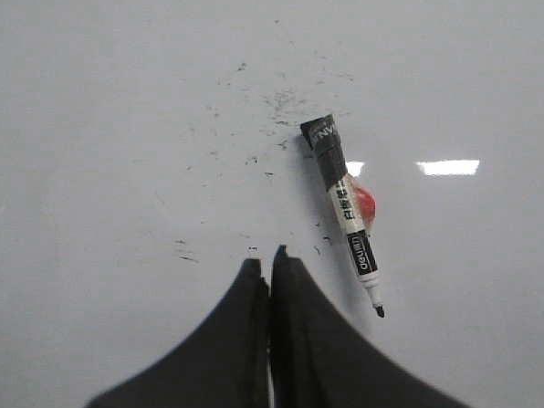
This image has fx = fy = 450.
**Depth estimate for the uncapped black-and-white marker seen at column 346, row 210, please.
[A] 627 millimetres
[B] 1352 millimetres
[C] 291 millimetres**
[C] 291 millimetres

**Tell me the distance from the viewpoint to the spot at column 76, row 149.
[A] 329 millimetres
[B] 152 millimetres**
[A] 329 millimetres

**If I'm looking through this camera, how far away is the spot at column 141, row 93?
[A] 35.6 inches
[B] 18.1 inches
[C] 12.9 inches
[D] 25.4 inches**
[C] 12.9 inches

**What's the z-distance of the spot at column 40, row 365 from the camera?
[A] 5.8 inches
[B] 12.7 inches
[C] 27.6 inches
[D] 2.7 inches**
[B] 12.7 inches

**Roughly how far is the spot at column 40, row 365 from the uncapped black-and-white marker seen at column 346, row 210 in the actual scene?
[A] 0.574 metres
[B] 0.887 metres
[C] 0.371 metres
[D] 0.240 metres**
[D] 0.240 metres

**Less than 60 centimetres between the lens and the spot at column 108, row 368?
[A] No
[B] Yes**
[B] Yes

